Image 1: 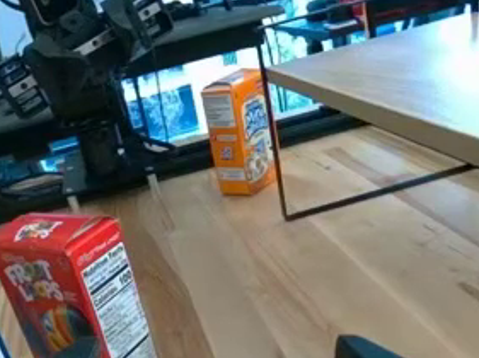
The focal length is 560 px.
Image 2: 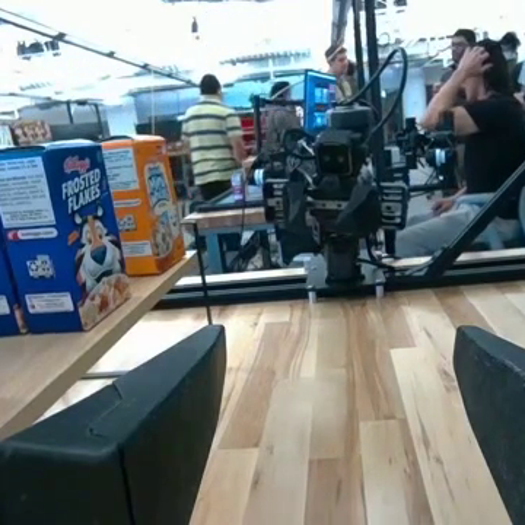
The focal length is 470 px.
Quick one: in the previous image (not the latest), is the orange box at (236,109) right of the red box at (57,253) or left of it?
right

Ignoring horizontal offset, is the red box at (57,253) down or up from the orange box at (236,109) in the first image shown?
down

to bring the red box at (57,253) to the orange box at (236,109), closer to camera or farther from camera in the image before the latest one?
farther

